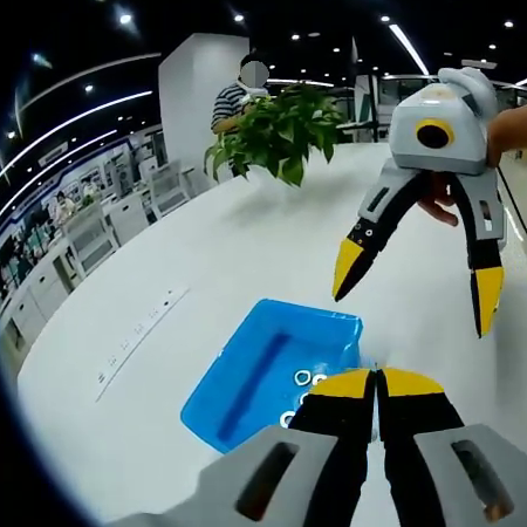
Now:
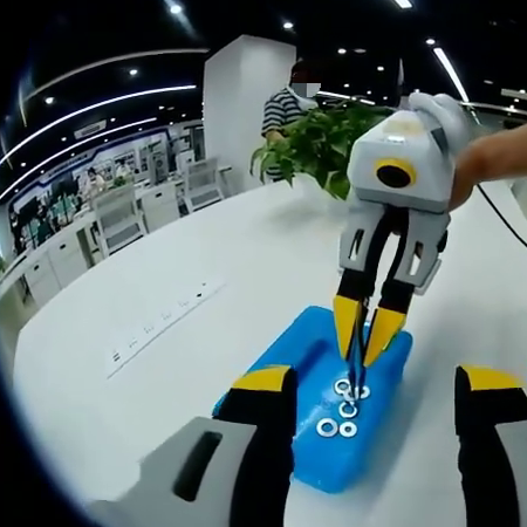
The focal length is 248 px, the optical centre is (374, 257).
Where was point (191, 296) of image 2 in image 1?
[159, 306]
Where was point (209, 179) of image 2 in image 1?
[173, 183]
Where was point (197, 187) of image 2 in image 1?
[163, 193]
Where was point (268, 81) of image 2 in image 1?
[222, 76]
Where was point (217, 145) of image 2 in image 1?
[177, 148]
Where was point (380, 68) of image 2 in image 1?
[335, 50]
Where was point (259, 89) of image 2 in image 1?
[213, 86]
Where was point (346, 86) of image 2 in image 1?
[302, 71]
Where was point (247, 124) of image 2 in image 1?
[202, 123]
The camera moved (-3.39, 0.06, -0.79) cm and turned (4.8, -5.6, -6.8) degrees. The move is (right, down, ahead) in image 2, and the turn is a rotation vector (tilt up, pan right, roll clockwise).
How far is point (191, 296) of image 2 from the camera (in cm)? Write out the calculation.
In image 1: (159, 306)
Lens distortion: too large to triangulate
Depth ~ 34.7 cm
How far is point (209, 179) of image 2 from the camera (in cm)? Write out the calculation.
In image 1: (173, 183)
Lens distortion: too large to triangulate
Depth ~ 218.2 cm
